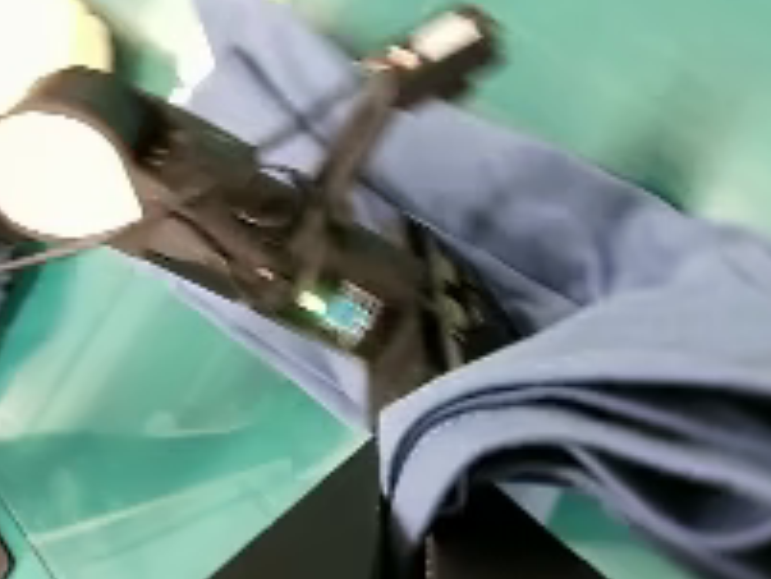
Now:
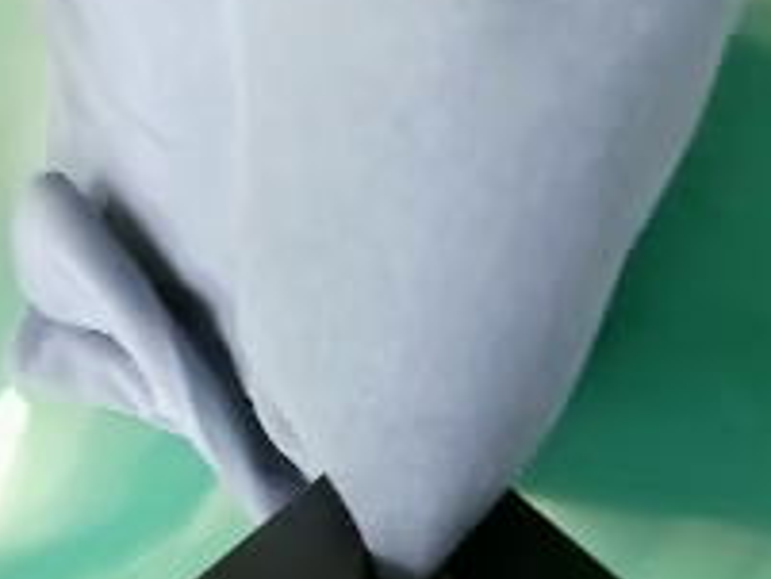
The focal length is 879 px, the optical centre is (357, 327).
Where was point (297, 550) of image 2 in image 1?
on the gripper
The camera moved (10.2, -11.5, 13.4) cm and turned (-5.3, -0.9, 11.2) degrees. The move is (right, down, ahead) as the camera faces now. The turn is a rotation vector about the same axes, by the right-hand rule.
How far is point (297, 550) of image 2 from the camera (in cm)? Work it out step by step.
In image 1: it moves with the camera, so can't triangulate
Depth ≈ 11.7 cm
